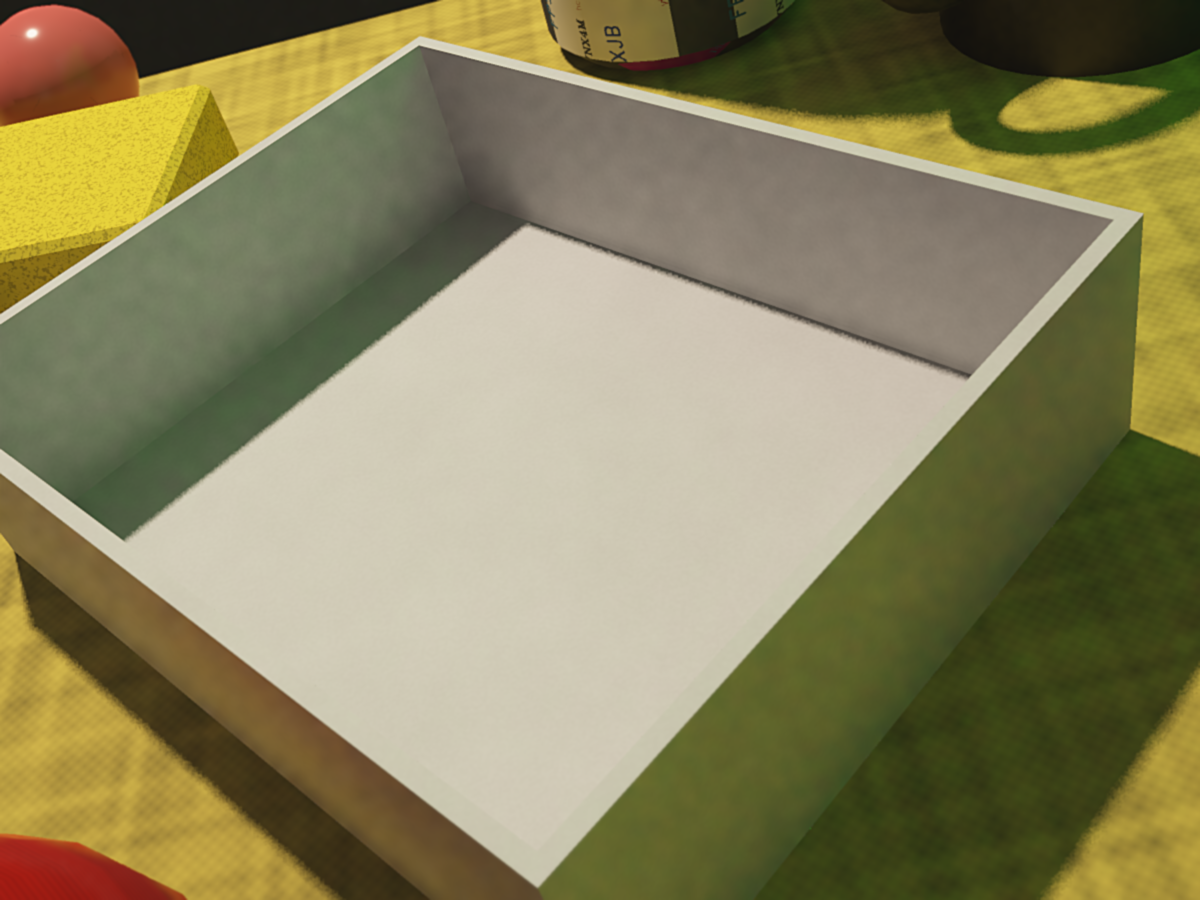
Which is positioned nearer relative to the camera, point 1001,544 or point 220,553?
point 1001,544

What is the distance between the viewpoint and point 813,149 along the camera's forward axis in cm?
23.8

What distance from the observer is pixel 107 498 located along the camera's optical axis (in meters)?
0.276

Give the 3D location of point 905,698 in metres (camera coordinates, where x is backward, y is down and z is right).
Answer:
(-0.201, 0.037, 0.045)

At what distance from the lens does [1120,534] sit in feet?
0.712

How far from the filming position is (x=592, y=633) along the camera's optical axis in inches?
8.75

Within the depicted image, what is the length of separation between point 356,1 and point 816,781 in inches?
27.16

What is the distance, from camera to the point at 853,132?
1.050 ft

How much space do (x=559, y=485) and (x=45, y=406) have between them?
0.104 meters

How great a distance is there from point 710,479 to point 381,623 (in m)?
0.063

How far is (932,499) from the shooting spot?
18.3 centimetres

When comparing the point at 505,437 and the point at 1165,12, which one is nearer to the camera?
the point at 505,437

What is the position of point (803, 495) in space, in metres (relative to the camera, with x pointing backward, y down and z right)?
(-0.234, 0.008, 0.035)

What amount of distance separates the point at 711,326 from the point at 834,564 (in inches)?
4.43

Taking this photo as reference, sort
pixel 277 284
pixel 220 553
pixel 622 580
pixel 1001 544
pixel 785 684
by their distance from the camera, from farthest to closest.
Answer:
1. pixel 277 284
2. pixel 220 553
3. pixel 622 580
4. pixel 1001 544
5. pixel 785 684

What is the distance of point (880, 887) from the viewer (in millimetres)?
183

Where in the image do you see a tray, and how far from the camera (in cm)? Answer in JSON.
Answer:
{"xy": [563, 459], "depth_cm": 25.4}

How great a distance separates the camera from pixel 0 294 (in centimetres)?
31.4
